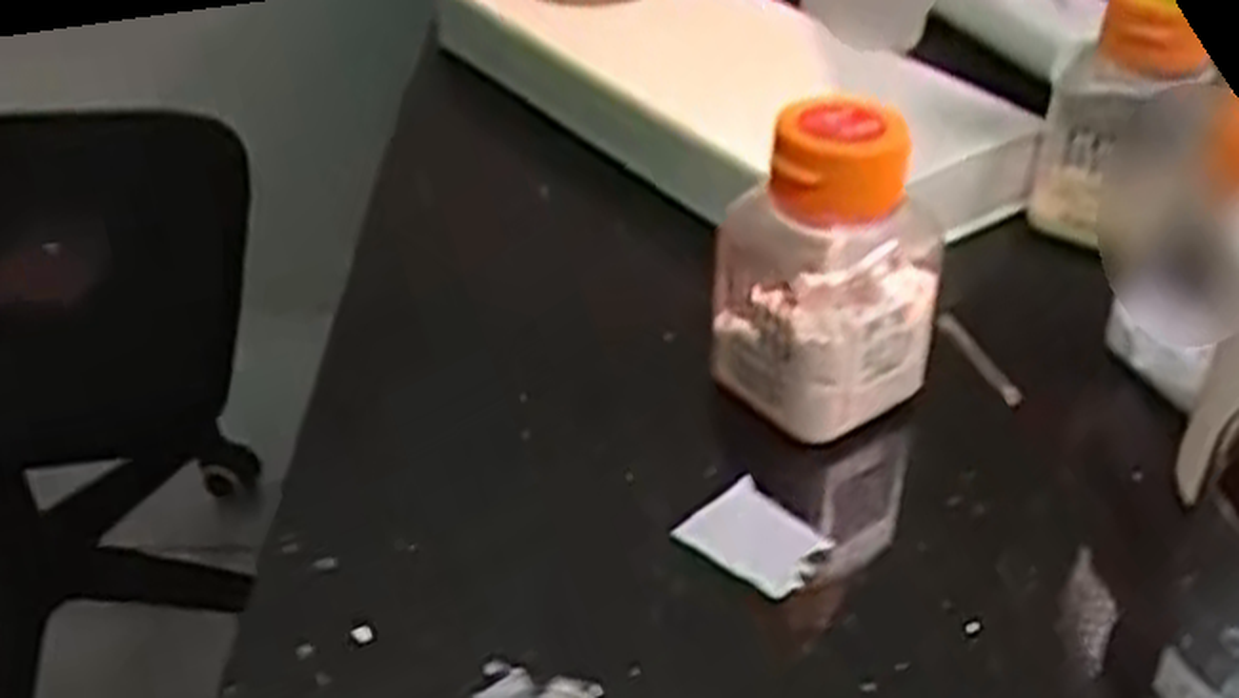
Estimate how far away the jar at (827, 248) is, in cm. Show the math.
Endpoints: (844, 94), (811, 446)
Actual size ≈ 8.1 cm
Size in pixels = √((844 − 811)² + (446 − 94)²) = 354 px
Focal length ≈ 1270 px
Depth = focal length × actual size / size in pixels = 1270 × 8.1 / 354 = 29.1 cm
